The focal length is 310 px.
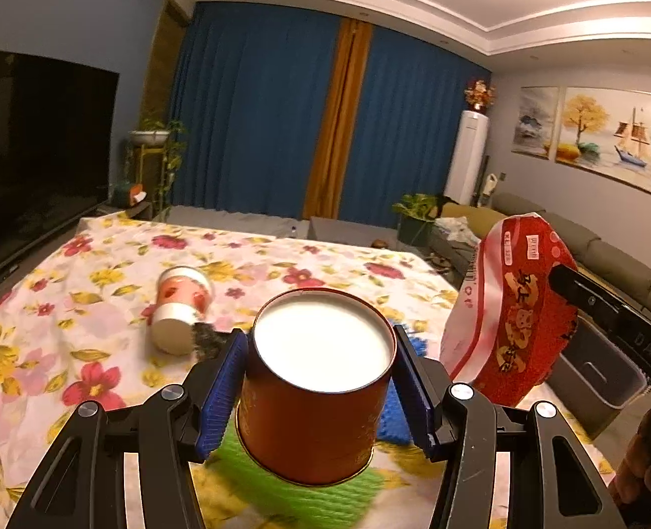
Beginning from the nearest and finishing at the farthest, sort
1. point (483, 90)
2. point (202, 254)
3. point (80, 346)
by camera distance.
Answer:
point (80, 346) → point (202, 254) → point (483, 90)

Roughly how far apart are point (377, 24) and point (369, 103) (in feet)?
3.283

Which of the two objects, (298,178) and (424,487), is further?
(298,178)

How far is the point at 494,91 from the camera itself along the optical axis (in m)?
2.946

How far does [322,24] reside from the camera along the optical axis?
8.355 ft

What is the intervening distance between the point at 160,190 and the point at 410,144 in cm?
266.9

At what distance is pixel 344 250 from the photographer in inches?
26.56

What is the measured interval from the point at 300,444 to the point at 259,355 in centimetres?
3.9

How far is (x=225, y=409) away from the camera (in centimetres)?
8.2

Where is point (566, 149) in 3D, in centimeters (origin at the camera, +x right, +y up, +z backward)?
(222.3, 104.2, -198.1)

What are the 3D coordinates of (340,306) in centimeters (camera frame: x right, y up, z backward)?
(0.6, -1.6, -11.9)

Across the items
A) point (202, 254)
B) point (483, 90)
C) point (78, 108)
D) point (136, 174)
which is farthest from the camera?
point (483, 90)

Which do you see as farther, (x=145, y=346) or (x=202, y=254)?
(x=202, y=254)

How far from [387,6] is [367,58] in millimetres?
687

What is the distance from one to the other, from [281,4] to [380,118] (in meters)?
1.744

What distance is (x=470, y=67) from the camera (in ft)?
9.474

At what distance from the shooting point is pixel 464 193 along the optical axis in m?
3.194

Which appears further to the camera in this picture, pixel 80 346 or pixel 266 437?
pixel 80 346

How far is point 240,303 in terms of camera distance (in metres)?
0.404

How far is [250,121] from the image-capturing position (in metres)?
2.886

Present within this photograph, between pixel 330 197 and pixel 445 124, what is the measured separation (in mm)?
1660

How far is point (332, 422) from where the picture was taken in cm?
9.1

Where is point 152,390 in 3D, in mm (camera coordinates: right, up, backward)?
(-160, -118, -232)
